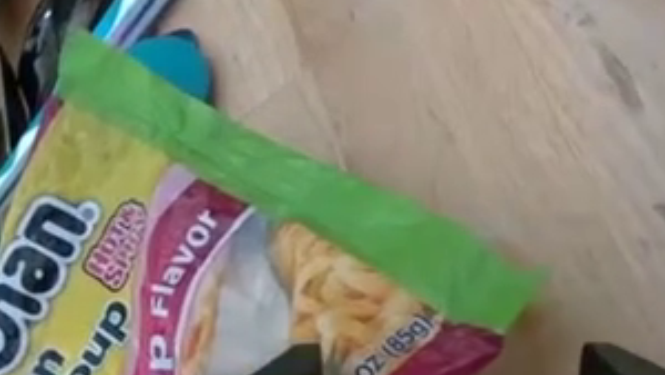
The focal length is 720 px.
Point (198, 362) and point (406, 16): how much farther off is the second one? (Unit: centimetres) No need to be exact. Leave out the unit.
3
Does the gap between the lens and point (533, 14) exceed 7.8 centimetres? True or false?
True
Point (340, 118): less than 11 centimetres from camera? True or false?
False
Of the two, point (342, 347) and point (34, 242), which is closest to the camera?
point (342, 347)
camera to point (353, 325) distance pls
(Unit: centimetres) No need to be exact. Leave out the unit.
12
Can you estimate how far point (406, 16) is from point (353, 325)? (Unit: centimetres) No need to be exact. Leave out the unit.
8
